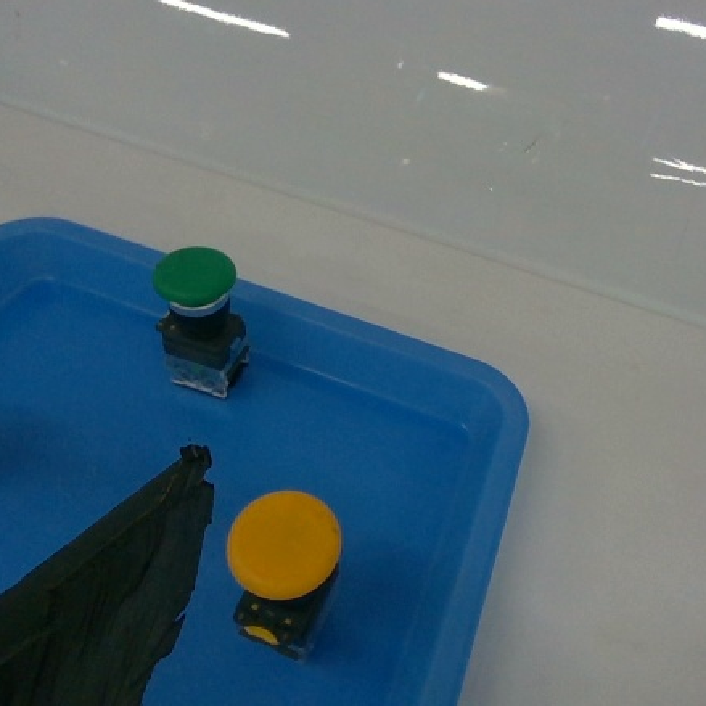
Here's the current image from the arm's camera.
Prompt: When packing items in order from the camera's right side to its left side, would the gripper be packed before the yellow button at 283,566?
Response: Yes

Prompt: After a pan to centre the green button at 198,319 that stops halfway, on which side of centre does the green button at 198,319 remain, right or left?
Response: Left

